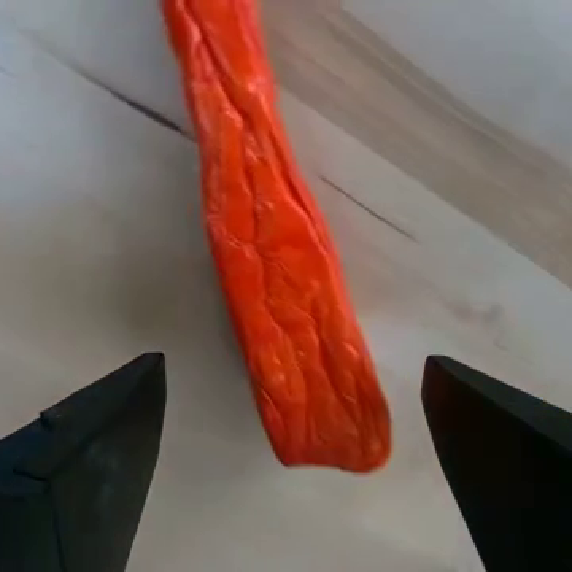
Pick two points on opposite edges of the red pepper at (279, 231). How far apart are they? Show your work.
Physical size ≈ 2.3 cm
Opposite edges: (212, 253), (323, 218)
Apparent size = sqrt((323 - 212)^2 + (253 - 218)^2) = 116 px
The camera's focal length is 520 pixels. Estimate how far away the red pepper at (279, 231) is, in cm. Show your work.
Distance = focal length * physical size / apparent size = 520 * 2.3 / 116 = 10.3 cm
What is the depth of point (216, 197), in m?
0.098
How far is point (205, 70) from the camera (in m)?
0.093
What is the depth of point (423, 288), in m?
0.127
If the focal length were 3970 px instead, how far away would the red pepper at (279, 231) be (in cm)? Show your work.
Distance = focal length * physical size / apparent size = 3970 * 2.3 / 116 = 78.7 cm
